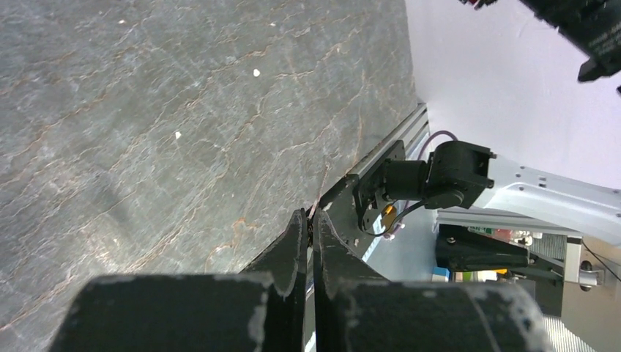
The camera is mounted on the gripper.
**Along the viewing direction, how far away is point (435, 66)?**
0.672 m

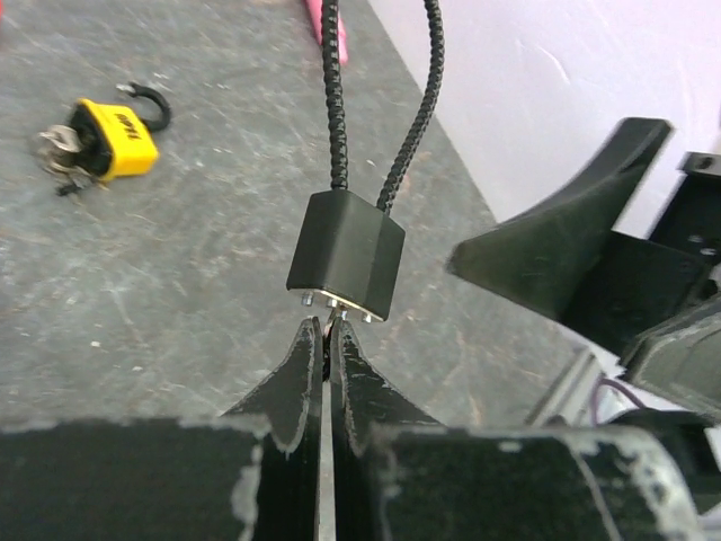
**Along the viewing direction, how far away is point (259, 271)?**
0.361 m

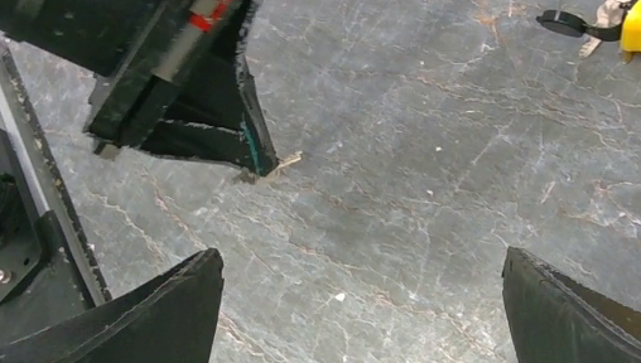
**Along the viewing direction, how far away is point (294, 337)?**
0.292 m

